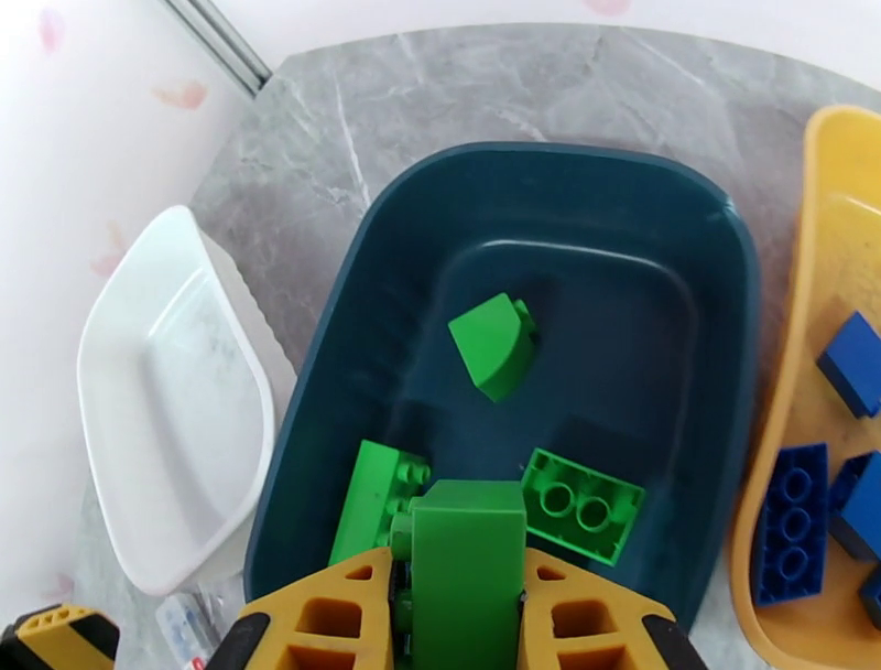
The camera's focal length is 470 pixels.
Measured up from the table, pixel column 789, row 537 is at 0.9 inches.
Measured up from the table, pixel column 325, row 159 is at 0.0 inches.
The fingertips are 4.4 inches off the table.
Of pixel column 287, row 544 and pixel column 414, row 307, pixel column 287, row 544 is higher.
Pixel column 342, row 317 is 2.3 inches above the table.
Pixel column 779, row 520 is 0.9 inches above the table.
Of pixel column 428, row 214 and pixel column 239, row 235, pixel column 239, row 235 is lower.
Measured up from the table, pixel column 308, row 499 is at 1.7 inches.
